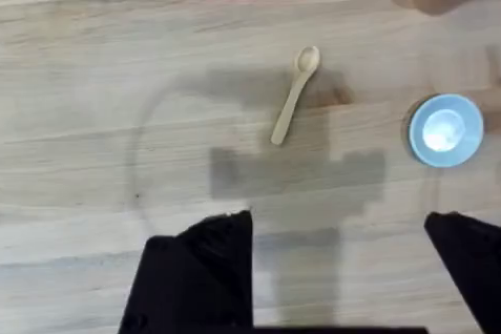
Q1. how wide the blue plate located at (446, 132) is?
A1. Roughly 0.079 meters.

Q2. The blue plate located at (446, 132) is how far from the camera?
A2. Roughly 0.419 meters.

